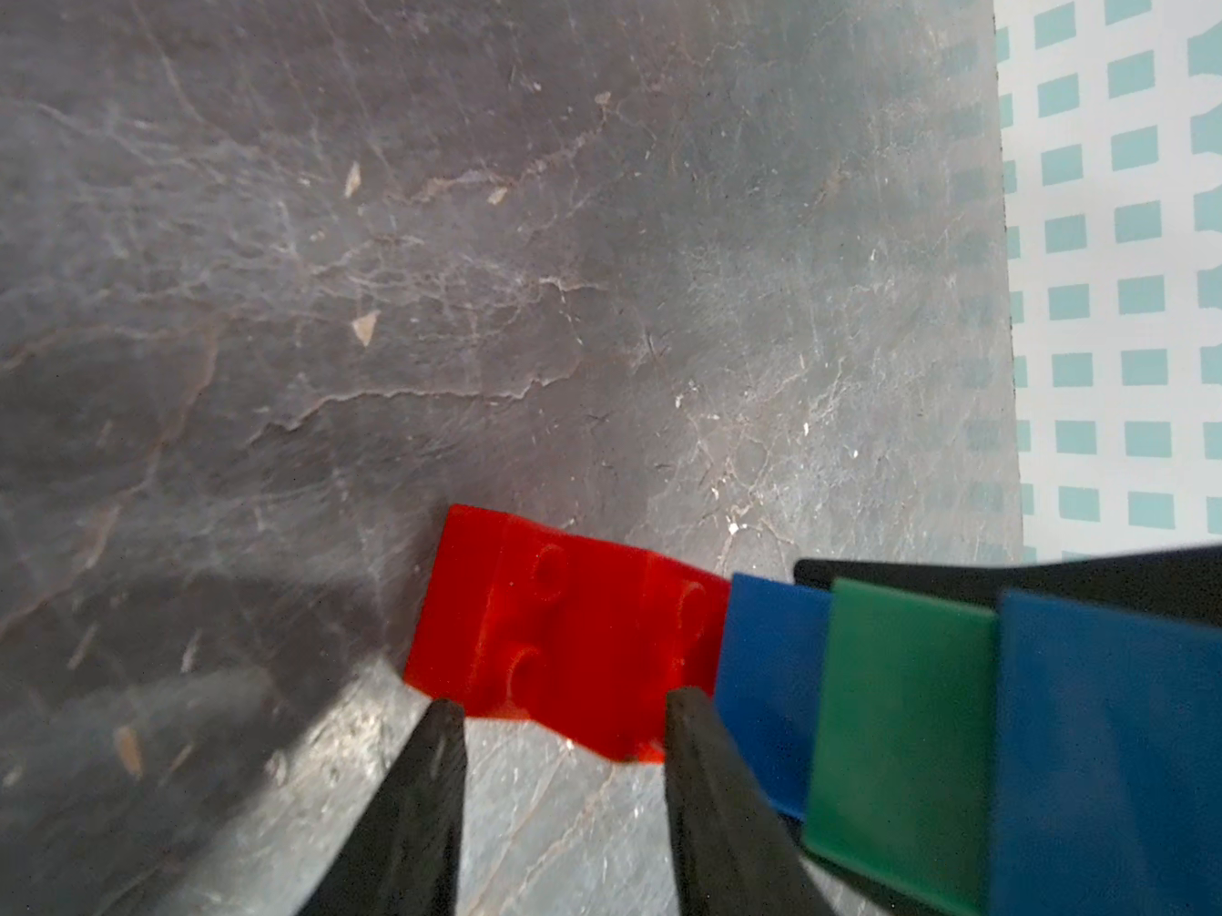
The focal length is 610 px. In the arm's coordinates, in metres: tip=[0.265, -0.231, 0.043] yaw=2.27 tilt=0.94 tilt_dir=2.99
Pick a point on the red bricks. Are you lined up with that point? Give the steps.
Red bricks: at (558, 621)
Spot straight below the gripper: (501, 707)
Error right in the image ≈ 0.010 m
Error up in the image ≈ 0.012 m
Image right, in the arm's axes = (cos(yaw), sin(yaw)) = (cos(2.27), sin(2.27)) = (-0.644, 0.765)
Image up, in the arm's axes = (-sin(yaw), cos(yaw)) = (-0.765, -0.644)
Move = error right × image right + error up × image up = 0.010 × (-0.644, 0.765) + 0.012 × (-0.765, -0.644) = (-0.016, 0.000) m
Goal = tip + move = (0.265, -0.231) + (-0.016, 0.000) = (0.249, -0.231) m
Distance to move = √((-0.016)² + 0.000²) = 0.016 m
Lined up (within 0.02 m)? 0.016 < 0.02, so yes
